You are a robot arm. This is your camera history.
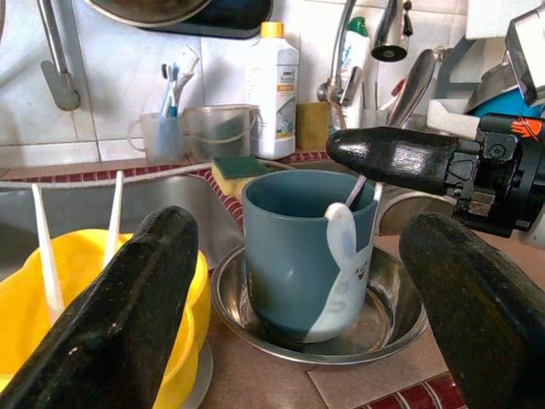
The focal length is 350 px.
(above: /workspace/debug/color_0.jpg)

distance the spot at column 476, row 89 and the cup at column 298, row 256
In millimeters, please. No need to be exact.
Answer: 759
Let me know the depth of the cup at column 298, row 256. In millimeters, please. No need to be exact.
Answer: 196
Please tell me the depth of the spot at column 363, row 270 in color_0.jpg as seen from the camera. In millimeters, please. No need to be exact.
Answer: 209
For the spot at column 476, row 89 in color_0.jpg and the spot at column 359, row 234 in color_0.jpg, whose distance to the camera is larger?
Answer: spot at column 476, row 89 in color_0.jpg
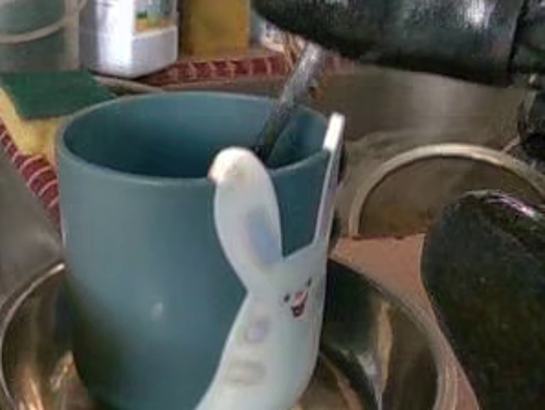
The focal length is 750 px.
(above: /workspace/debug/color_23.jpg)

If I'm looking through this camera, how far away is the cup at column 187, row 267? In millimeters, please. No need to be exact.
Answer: 194
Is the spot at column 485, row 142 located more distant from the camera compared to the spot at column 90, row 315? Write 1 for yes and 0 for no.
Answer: 1
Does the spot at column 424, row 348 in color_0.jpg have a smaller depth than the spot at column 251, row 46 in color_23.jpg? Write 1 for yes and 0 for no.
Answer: 1
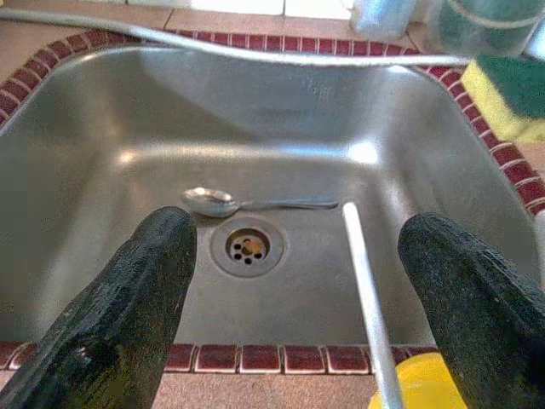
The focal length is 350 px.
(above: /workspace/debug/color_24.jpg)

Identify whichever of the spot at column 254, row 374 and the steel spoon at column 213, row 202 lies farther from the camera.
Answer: steel spoon at column 213, row 202
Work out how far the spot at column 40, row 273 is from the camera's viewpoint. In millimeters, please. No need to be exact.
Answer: 299
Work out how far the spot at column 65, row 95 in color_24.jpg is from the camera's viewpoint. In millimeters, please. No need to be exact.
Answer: 332
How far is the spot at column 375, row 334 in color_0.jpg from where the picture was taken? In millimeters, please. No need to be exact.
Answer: 223
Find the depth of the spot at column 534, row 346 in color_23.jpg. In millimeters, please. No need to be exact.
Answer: 83
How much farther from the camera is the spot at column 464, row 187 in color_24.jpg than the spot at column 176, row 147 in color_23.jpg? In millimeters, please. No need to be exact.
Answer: 48
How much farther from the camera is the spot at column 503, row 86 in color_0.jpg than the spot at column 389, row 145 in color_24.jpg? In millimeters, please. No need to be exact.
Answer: 241
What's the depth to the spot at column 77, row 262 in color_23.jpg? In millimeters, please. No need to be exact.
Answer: 203
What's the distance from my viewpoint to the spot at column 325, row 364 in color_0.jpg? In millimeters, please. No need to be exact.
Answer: 177
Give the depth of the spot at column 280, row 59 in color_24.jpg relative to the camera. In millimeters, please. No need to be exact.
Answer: 360
